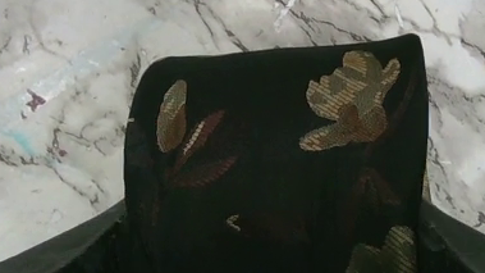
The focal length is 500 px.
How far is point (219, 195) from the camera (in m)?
0.10
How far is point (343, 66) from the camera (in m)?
0.12
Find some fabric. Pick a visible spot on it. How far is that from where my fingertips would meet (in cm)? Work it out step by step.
Where the fingertips would meet: pixel (277, 187), depth ≈ 14.9 cm
Fabric: pixel (274, 163), depth ≈ 10.7 cm
Forward = object depth − fingertip depth = 10.7 − 14.9 = -4.2 cm
Right of the fingertips ≈ 0.1 cm
Down from the fingertips ≈ -1.1 cm
Distance = √(forward² + right² + down²) = √((-4.2)² + 0.1² + (-1.1)²) = 4.3 cm
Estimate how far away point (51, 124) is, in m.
0.16
